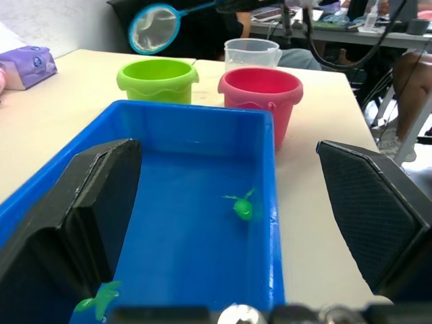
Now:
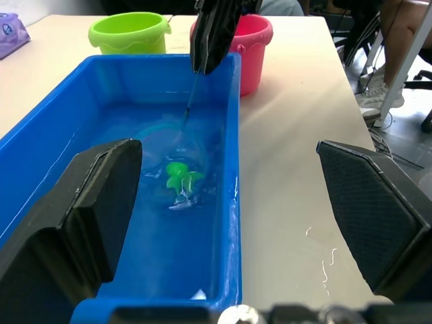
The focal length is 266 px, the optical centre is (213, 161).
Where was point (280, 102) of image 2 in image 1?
[306, 161]
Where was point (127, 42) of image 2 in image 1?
[155, 88]
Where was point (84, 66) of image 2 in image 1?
[110, 111]
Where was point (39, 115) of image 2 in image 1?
[60, 163]
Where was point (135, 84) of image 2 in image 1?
[159, 131]
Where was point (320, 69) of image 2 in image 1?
[345, 127]
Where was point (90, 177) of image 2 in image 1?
on the gripper
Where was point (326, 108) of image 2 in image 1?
hidden
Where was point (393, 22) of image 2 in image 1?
[406, 80]
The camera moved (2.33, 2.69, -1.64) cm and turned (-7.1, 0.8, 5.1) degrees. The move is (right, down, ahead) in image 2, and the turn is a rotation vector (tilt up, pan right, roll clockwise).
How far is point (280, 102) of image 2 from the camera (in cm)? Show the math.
Match in image 1: (306, 161)
Lens distortion: small
Without the rotation = (306, 161) rotated by (7.1, -0.8, -5.1) degrees = (301, 120)
Parallax in x = 301 - 280 = 21 px
Pixels from centre = 301 - 213 = 88 px
Depth = (focal length * move right - pixels from centre * move ahead) / parallax = (266 * 2.33 - 88 * (-1.64)) / 21 = (619.78 - (-144.32)) / 21 = 764.1 / 21 = 36.4 cm
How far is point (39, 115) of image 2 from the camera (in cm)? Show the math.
Match in image 1: (60, 163)
Lens distortion: small
Without the rotation = (60, 163) rotated by (7.1, -0.8, -5.1) degrees = (54, 144)
Parallax in y = 144 - 115 = 29 px
Pixels from centre = 144 - 161 = -17 px
Depth = (focal length * move down - pixels from centre * move ahead) / parallax = (266 * 2.69 - (-17) * (-1.64)) / 29 = (715.54 - 27.88) / 29 = 687.66 / 29 = 23.7 cm
